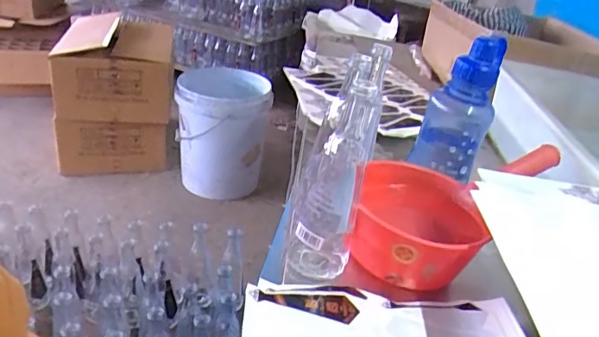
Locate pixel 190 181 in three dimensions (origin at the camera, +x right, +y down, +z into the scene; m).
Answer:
(-0.408, 0.050, 1.864)

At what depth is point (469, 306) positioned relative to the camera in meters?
0.553

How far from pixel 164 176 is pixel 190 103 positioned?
0.373 m

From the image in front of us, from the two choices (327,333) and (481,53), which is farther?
(481,53)

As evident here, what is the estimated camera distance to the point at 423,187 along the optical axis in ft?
2.194

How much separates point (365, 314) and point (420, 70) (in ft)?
4.163

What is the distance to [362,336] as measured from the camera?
0.484 meters

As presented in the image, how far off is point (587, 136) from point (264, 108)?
1.016m

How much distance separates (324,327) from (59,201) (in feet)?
4.895

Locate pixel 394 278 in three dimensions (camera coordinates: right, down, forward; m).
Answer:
(0.106, 0.123, 0.556)

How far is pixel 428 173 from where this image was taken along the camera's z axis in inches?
26.56

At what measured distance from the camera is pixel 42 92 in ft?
7.147

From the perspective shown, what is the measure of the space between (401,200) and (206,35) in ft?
7.264

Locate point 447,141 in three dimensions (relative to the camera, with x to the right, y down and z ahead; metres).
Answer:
(0.210, -0.039, 0.708)

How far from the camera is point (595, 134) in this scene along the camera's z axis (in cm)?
110.8

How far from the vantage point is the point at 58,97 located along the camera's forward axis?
5.523ft

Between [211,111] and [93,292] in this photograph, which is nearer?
[93,292]

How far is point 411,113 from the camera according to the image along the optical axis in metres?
1.100

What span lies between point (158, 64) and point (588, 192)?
1.485 meters

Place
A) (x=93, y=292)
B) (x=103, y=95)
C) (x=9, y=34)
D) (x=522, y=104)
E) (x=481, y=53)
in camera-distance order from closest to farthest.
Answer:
(x=481, y=53) < (x=522, y=104) < (x=93, y=292) < (x=103, y=95) < (x=9, y=34)

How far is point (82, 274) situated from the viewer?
44.35 inches

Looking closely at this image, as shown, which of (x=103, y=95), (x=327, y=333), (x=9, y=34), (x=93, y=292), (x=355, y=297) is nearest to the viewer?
(x=327, y=333)

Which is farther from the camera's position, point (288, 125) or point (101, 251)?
point (288, 125)
